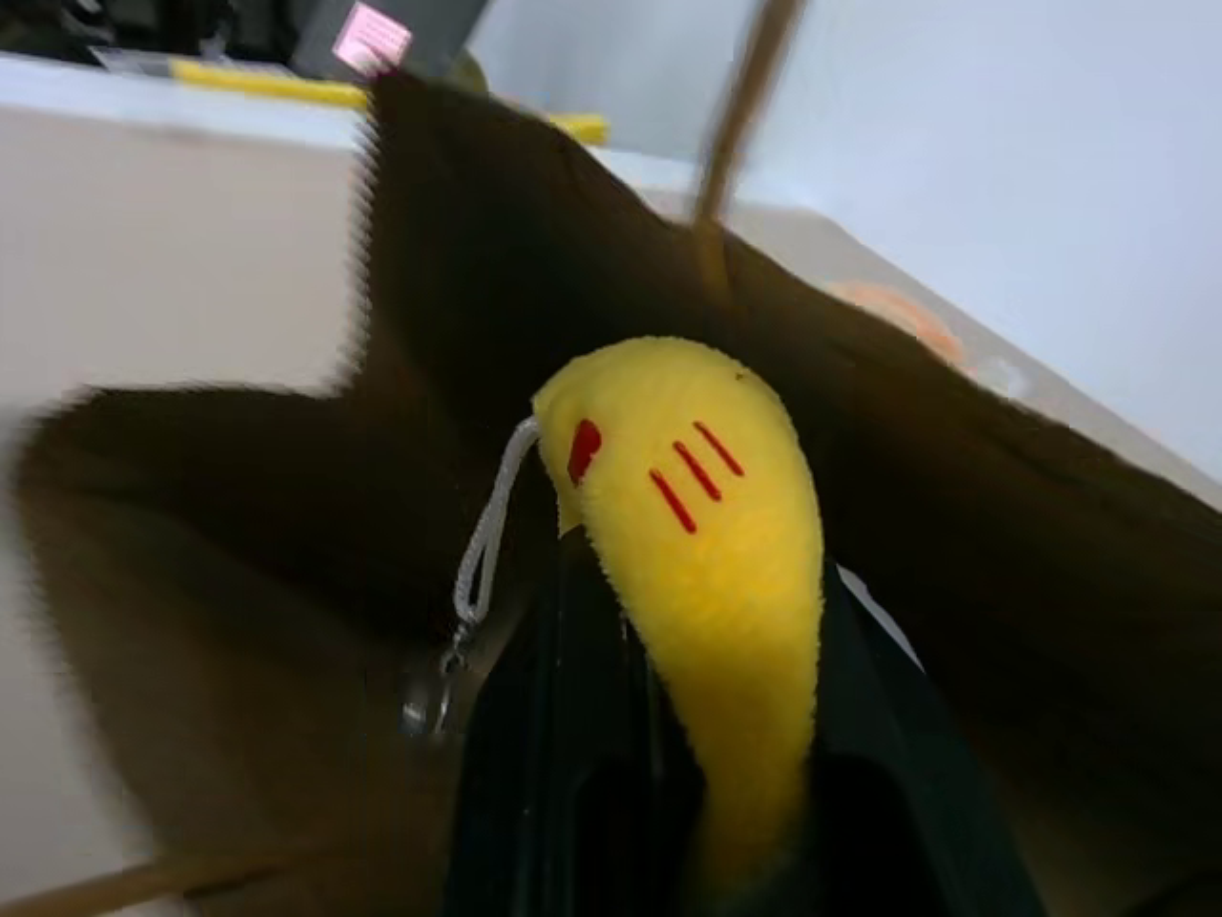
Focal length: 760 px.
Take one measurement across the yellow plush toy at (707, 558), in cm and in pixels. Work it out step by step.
True size ≈ 4.8 cm
Opposite edges: (622, 342), (805, 804)
Size in pixels = √((805 - 622)² + (804 - 342)²) = 497 px
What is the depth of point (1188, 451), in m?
0.56
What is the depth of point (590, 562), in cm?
6.9
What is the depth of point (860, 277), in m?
0.69
